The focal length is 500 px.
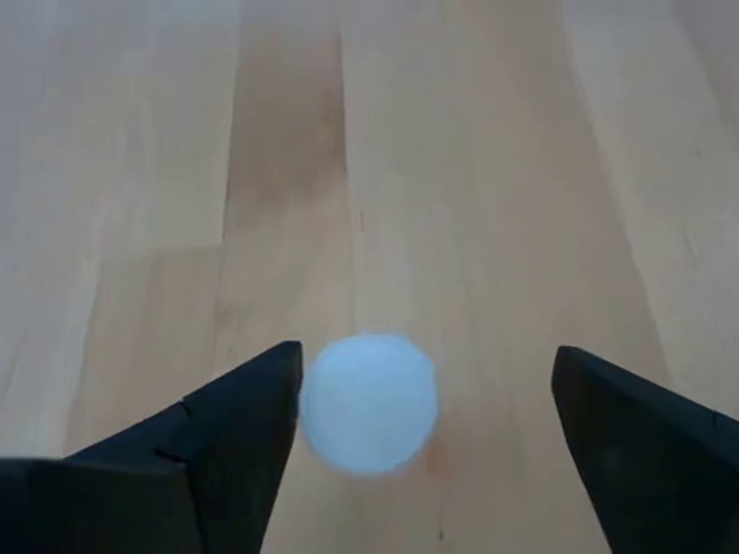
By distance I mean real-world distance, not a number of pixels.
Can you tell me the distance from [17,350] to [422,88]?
0.180 metres

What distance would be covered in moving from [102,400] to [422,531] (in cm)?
11.1

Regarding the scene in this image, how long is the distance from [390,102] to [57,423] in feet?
0.545

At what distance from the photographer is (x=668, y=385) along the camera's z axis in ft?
0.464

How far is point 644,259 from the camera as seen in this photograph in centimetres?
15.8

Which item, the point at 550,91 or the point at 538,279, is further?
the point at 550,91

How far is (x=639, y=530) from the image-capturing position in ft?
0.245

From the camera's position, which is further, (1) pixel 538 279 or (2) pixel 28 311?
(2) pixel 28 311

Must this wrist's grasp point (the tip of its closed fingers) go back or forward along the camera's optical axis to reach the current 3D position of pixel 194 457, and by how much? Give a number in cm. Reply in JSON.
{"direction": "back", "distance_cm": 4.8}

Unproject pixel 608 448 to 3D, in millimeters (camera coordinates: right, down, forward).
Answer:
(40, 29, 82)

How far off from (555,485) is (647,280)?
7.1 centimetres

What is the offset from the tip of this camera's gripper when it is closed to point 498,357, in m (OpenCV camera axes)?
(0.026, 0.005, 0.043)

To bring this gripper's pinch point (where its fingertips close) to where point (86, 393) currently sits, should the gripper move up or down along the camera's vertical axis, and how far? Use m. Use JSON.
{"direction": "down", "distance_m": 0.019}

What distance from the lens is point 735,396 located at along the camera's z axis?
0.138 m

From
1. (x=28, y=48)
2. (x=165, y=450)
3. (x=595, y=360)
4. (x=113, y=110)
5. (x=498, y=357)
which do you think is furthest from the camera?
(x=28, y=48)

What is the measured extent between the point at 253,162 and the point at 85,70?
10.8 centimetres

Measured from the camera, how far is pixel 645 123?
0.180 m

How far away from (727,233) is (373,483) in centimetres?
13.8

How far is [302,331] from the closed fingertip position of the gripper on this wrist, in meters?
0.066

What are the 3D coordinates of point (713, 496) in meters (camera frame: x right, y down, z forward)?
(0.043, 0.027, 0.060)

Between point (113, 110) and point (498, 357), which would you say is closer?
point (498, 357)

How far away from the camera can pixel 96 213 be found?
0.653 feet

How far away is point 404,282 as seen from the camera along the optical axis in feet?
0.549

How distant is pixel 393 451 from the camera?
8.5 cm

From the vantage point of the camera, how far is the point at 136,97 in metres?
0.223

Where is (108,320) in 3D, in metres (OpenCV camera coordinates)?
(-0.092, 0.016, 0.178)

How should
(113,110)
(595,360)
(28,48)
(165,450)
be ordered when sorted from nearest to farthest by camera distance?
(165,450)
(595,360)
(113,110)
(28,48)
